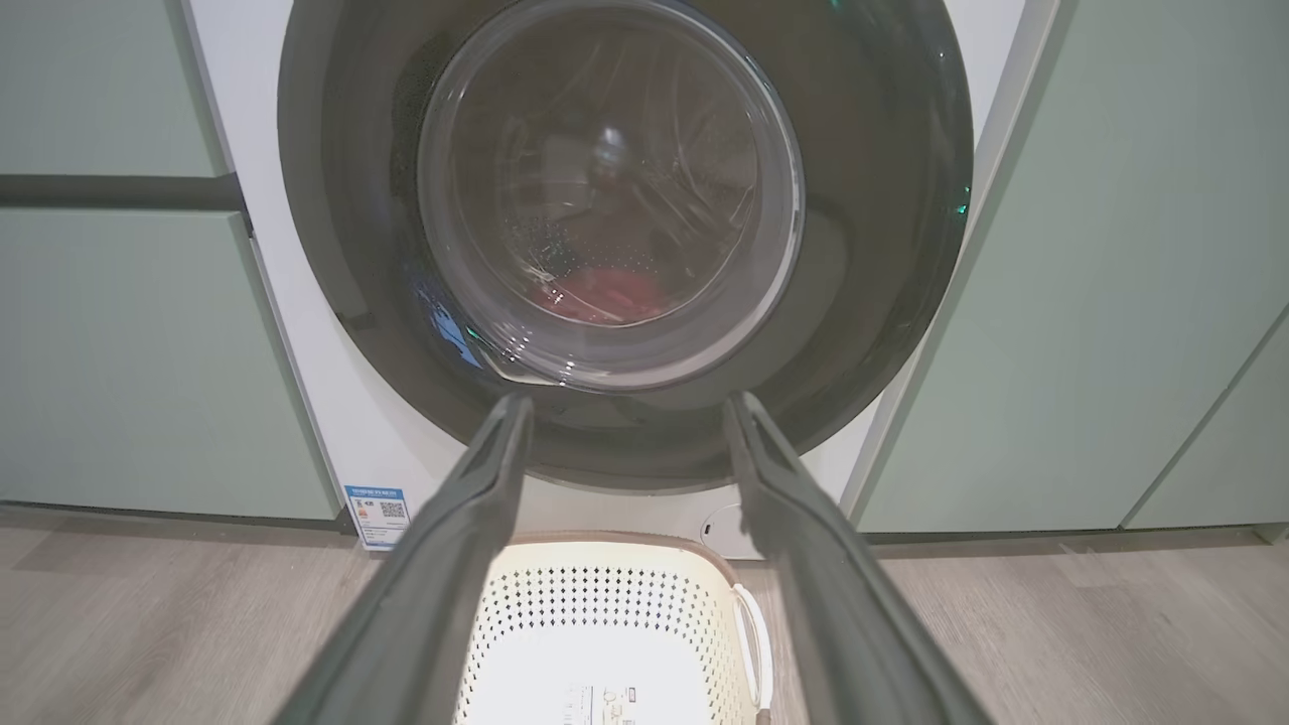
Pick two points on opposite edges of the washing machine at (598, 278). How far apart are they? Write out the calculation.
Actual size ≈ 56.3 cm
Endpoints: (265, 278), (949, 278)
Size in pixels = 949 - 265 = 684 px
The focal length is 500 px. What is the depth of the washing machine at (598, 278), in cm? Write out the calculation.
Depth = focal length * actual size / size in pixels = 500 * 56.3 / 684 = 41.2 cm
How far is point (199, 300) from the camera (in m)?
0.453
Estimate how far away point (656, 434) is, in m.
0.483
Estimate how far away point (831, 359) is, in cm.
40.7
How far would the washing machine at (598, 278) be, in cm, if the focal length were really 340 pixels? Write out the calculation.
Depth = focal length * actual size / size in pixels = 340 * 56.3 / 684 = 28.0 cm
